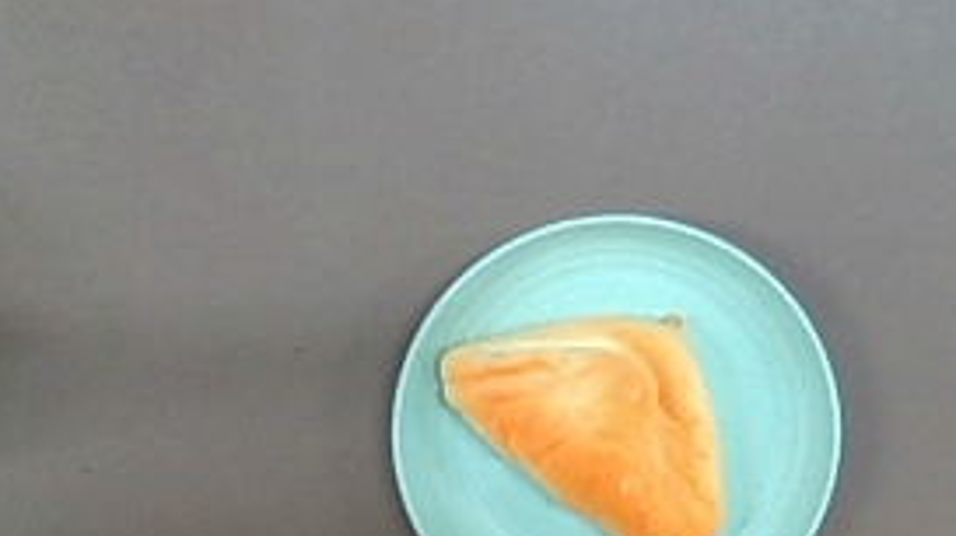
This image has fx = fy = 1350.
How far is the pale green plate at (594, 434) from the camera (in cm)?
60.4
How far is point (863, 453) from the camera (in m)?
0.624
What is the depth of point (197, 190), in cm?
59.8
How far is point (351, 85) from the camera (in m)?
0.589
